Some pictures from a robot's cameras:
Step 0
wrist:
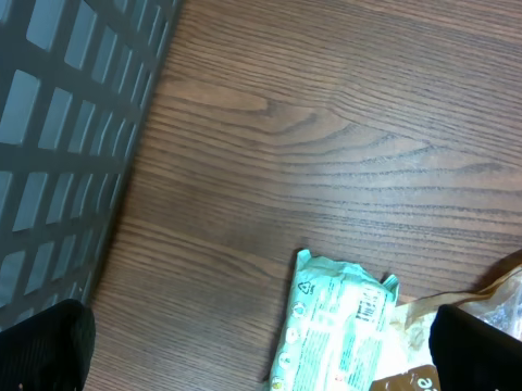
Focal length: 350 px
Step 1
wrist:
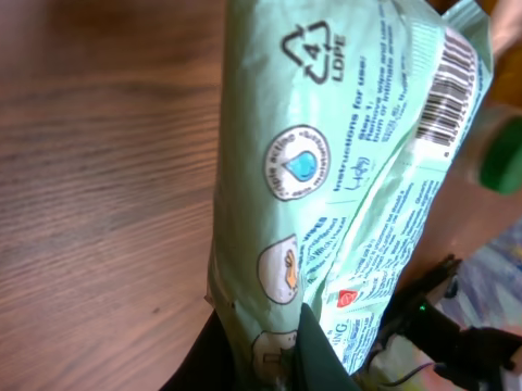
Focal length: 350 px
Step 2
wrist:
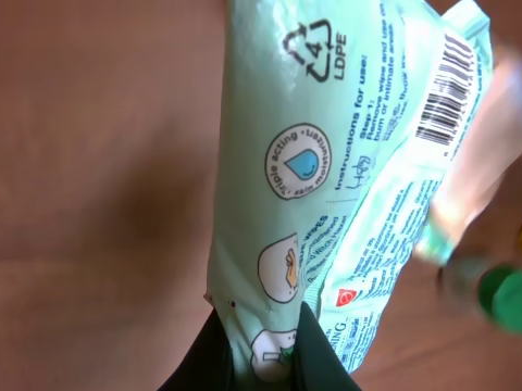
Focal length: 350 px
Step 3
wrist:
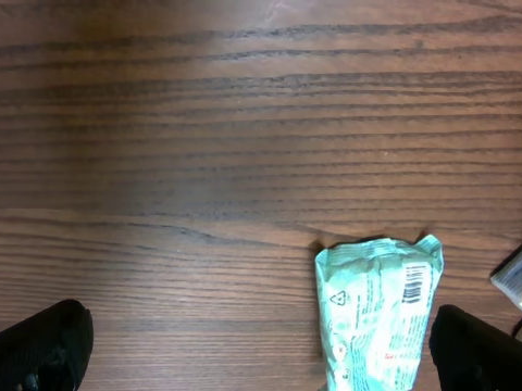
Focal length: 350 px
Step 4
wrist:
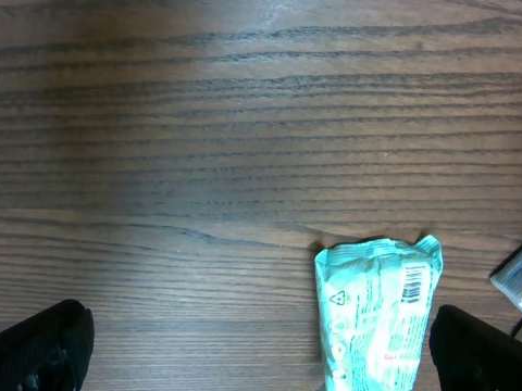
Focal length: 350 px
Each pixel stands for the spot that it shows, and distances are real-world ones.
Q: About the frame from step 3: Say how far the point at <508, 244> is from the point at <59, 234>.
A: Close to 27.5cm.
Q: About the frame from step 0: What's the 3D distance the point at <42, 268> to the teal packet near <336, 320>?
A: Around 19.3cm.
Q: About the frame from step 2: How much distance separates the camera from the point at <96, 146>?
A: The depth is 35.0cm.
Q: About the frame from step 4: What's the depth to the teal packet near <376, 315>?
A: 20.9cm.
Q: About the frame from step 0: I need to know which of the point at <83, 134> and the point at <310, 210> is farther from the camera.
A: Looks like the point at <310, 210>.
